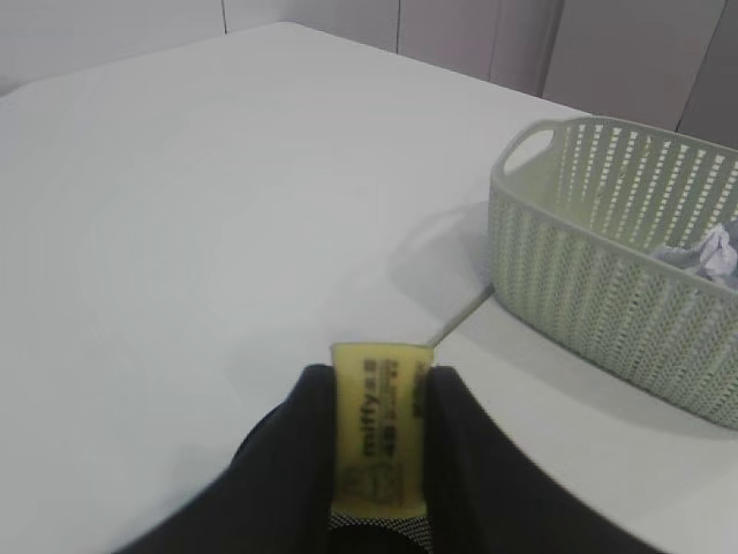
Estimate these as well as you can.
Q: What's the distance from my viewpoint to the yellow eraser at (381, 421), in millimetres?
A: 108 millimetres.
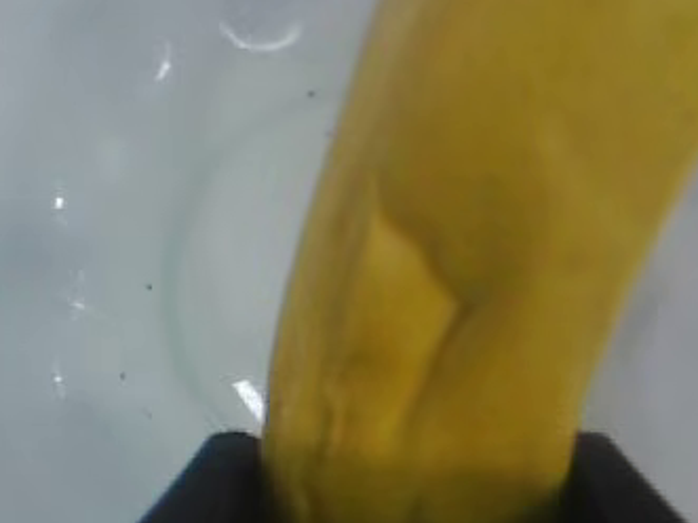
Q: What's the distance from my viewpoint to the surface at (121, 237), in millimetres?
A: 239 millimetres.
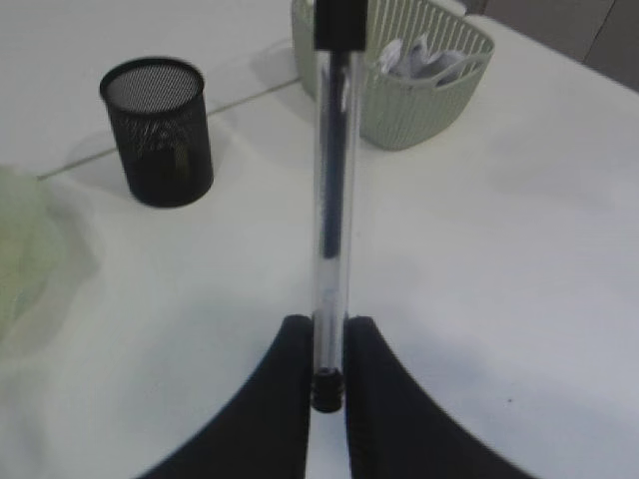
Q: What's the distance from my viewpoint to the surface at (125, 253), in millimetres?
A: 420 millimetres.
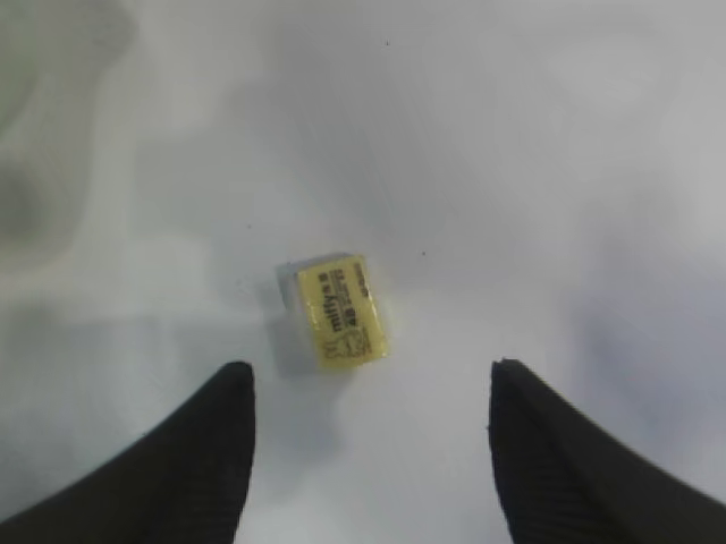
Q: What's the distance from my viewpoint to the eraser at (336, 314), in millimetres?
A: 168 millimetres.
